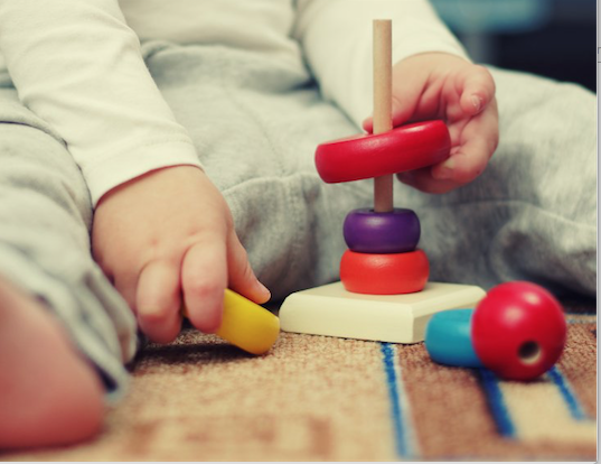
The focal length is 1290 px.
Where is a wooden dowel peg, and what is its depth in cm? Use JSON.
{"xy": [383, 107], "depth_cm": 62.9}
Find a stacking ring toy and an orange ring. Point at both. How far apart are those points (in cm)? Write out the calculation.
Stacking ring toy: at (383, 152), depth ≈ 61.0 cm
Orange ring: at (384, 272), depth ≈ 62.9 cm
Gap across the image ≈ 5.7 cm
Depth gap = 62.9 - 61.0 = 1.9 cm
Total distance = √(gap across the image² + depth gap²) = √(5.7² + 1.9²) = 6.0 cm
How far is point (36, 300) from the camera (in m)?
0.470
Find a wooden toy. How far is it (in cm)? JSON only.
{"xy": [378, 231], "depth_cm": 63.2}
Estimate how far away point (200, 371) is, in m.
0.546
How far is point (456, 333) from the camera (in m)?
0.547
